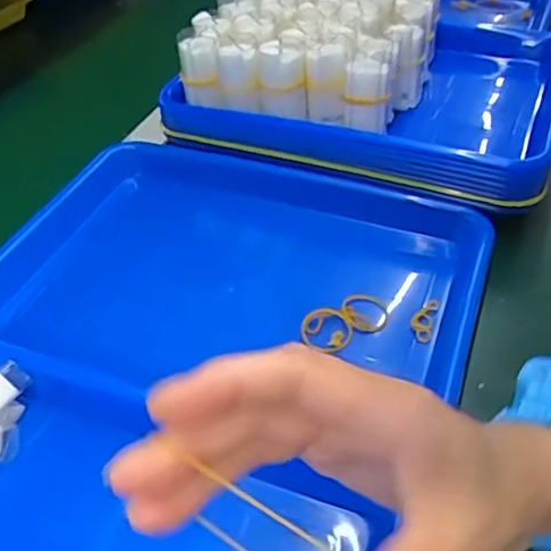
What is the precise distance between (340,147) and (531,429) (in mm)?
294

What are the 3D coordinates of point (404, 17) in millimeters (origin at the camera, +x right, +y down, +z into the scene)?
(110, -221, 555)

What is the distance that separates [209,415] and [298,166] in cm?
34.9

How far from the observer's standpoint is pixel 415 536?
204 millimetres

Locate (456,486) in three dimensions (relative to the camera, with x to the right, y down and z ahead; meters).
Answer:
(0.060, 0.070, 0.213)

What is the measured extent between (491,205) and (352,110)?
131mm

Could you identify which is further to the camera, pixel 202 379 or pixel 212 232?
pixel 212 232

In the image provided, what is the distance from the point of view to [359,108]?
0.503m

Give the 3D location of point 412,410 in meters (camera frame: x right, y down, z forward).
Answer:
(0.045, 0.044, 0.212)

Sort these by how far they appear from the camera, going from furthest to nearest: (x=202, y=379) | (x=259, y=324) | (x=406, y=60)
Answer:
(x=259, y=324)
(x=406, y=60)
(x=202, y=379)

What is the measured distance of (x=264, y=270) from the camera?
58.3 cm

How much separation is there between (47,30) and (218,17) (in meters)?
0.413

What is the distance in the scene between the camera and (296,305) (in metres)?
0.592

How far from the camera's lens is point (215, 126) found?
1.777ft

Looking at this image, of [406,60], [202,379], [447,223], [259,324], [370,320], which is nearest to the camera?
[202,379]

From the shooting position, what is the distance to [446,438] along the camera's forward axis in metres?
0.213

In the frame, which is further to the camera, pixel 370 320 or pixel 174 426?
pixel 370 320

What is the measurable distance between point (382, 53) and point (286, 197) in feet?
0.439

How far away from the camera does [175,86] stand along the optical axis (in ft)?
1.805

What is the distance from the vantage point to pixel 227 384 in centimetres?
20.0

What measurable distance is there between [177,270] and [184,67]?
0.598ft

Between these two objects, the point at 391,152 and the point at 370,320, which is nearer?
the point at 370,320

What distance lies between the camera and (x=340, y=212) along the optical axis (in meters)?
0.514
